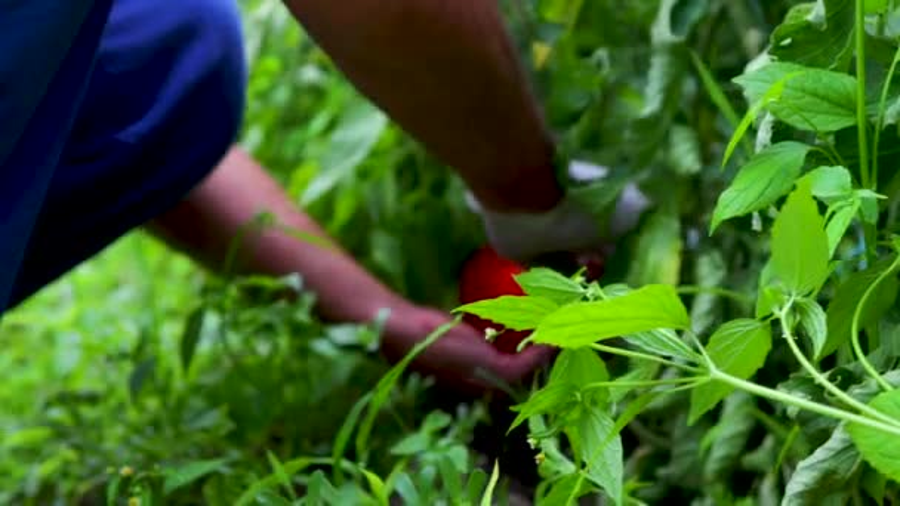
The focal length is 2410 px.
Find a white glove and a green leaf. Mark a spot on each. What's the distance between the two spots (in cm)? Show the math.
White glove: at (561, 221), depth ~ 170.2 cm
Green leaf: at (613, 317), depth ~ 116.9 cm
Gap across the image ~ 5.4 cm
Depth gap = 170.2 - 116.9 = 53.3 cm
Distance = sqrt(gap across the image**2 + depth gap**2) = sqrt(5.4**2 + 53.3**2) = 53.6 cm
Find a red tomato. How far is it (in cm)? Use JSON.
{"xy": [492, 286], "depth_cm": 177.2}
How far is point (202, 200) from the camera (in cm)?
199.6
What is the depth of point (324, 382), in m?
1.902
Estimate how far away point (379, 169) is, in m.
2.170
